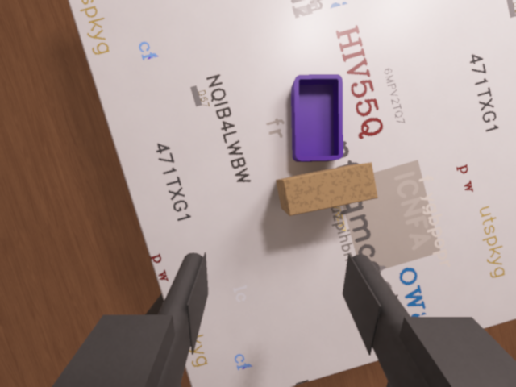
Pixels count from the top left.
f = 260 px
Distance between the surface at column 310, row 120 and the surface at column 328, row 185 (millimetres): 83
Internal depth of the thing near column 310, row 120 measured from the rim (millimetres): 16
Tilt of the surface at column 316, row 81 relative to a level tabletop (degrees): 85
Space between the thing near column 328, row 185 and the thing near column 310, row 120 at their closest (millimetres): 7
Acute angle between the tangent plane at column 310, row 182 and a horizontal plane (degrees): 0
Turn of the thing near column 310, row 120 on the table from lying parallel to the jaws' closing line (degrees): 88
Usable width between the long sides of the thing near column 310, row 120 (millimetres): 37
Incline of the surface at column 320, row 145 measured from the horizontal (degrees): 0
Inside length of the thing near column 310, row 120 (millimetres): 72
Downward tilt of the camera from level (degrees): 86
